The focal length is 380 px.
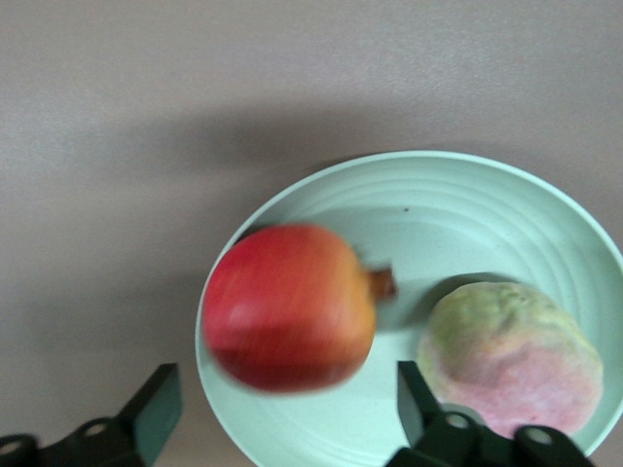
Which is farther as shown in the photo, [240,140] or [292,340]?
[240,140]

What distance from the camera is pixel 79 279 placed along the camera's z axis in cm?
23.3

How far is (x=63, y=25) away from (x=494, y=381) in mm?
270

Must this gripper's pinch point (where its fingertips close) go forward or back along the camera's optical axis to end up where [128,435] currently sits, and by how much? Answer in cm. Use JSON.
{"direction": "back", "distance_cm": 5.3}

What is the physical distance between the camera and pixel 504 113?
0.181 meters

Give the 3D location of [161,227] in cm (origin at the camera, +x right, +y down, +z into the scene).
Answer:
(-8.8, -0.5, 21.7)

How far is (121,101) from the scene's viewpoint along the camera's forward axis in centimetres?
19.7

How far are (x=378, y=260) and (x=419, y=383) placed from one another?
3.34 inches

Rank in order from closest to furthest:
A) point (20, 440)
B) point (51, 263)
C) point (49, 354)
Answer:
point (20, 440)
point (51, 263)
point (49, 354)

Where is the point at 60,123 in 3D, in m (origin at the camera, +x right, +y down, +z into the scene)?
(-0.138, -0.061, 0.203)

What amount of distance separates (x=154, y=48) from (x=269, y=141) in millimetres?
73

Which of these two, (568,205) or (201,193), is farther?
(201,193)

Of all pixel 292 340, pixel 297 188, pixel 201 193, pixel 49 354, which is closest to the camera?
pixel 292 340

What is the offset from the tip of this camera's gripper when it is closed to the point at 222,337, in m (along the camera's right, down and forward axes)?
(-0.031, -0.013, 0.007)

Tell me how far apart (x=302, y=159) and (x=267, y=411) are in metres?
0.157

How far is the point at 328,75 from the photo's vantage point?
0.603ft

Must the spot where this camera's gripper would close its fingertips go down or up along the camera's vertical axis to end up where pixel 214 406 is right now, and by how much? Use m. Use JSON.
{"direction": "down", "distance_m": 0.040}

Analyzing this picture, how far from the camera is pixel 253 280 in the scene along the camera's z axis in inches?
6.55

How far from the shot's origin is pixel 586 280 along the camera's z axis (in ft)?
0.623

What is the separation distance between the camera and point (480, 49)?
174 mm

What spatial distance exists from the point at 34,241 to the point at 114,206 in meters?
0.061

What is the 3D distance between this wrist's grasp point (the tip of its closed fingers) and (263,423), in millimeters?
95

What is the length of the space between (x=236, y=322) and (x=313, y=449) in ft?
0.429

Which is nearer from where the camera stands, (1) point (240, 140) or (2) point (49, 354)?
(1) point (240, 140)

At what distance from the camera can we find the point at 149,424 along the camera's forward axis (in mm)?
121

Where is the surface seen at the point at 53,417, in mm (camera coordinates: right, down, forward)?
(-190, 133, 271)

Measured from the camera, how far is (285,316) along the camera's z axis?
0.163m
